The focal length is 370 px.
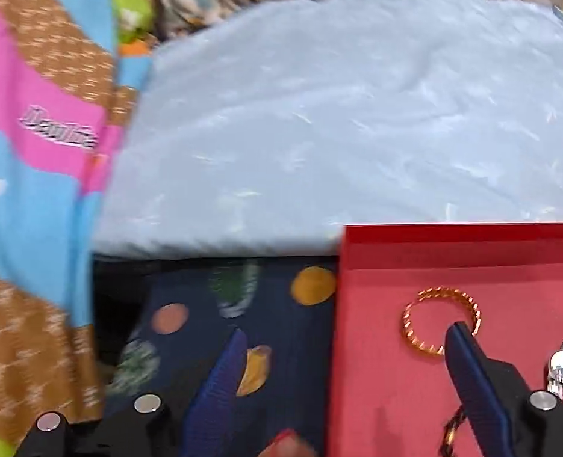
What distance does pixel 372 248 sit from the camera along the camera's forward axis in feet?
0.905

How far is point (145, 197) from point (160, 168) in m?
0.044

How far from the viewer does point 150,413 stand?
0.243 ft

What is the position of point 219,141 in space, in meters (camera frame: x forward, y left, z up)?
(0.402, 0.071, 0.096)

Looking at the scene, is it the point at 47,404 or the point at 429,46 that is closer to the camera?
the point at 47,404

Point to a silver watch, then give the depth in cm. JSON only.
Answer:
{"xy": [560, 370], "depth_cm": 18.7}

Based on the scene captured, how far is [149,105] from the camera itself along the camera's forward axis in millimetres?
517

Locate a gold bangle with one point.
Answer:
[440, 328]

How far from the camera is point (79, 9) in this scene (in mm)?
451

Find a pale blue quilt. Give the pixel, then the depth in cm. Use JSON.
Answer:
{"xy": [404, 111], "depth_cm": 40.1}

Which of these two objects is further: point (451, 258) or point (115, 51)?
point (115, 51)

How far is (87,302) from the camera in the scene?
0.306 m

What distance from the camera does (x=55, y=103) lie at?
0.397 metres

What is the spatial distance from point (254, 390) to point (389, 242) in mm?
147

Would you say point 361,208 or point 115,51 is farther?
point 115,51

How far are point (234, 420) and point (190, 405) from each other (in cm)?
17.1

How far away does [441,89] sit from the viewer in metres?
0.437

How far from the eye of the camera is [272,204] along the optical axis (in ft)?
1.043

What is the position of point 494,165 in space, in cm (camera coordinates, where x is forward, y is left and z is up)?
(31.3, -20.4, 6.3)

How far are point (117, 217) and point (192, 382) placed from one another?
29.4 cm
